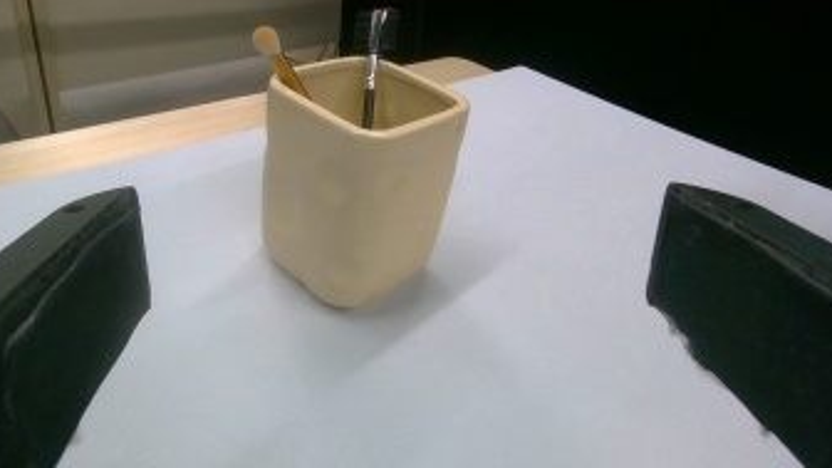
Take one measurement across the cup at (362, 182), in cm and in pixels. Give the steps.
Actual size ≈ 9.7 cm
Edges: (263, 177), (448, 187)
Apparent size = √((448 - 263)² + (187 - 177)²) = 185 px
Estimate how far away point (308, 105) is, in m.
0.245
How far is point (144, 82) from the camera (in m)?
1.741
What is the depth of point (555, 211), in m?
0.401
